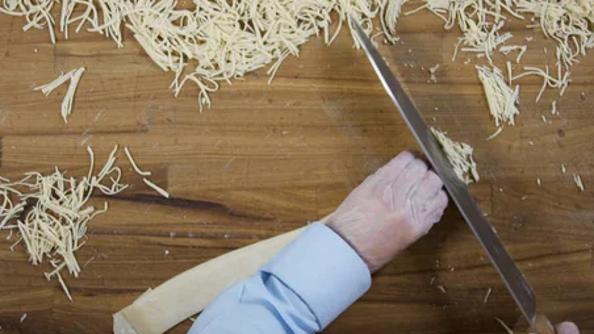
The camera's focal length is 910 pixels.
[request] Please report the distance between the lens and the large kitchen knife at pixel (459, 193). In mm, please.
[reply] 1055
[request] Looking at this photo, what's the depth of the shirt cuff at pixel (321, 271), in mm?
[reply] 996
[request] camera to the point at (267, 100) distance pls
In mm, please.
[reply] 1114
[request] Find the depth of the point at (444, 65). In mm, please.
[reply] 1122
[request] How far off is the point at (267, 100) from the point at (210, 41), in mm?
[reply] 99
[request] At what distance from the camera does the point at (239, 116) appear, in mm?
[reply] 1113
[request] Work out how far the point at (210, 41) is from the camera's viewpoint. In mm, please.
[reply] 1105
